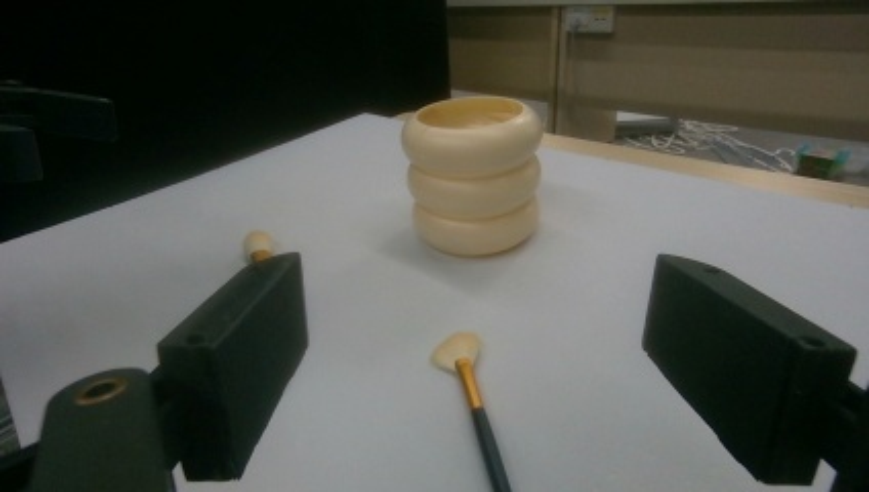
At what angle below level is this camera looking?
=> about 32 deg
